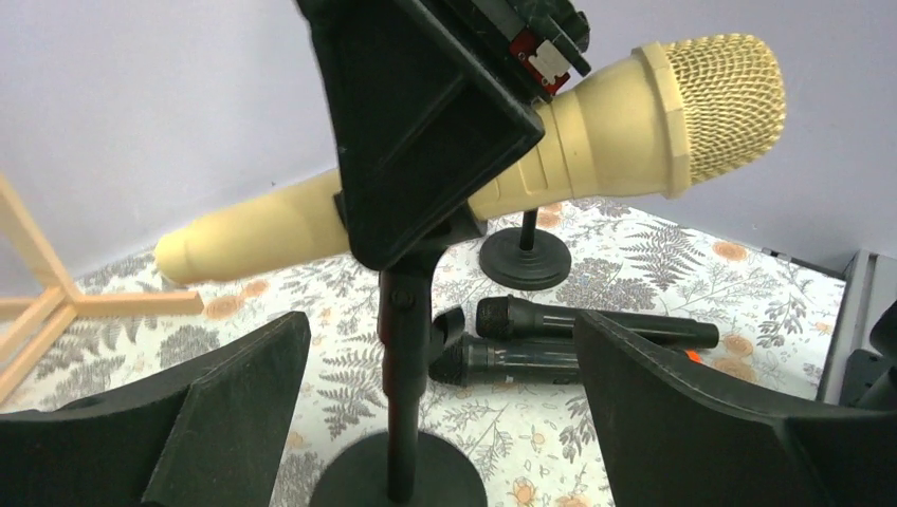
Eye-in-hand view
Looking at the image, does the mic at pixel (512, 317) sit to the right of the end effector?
yep
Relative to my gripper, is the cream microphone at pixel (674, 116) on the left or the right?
right
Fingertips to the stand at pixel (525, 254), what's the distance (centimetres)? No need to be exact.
41 centimetres
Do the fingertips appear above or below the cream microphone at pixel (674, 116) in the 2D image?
below
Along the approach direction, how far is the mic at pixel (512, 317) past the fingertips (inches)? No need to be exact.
6 inches
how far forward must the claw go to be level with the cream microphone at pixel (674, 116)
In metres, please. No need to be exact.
0.03 metres
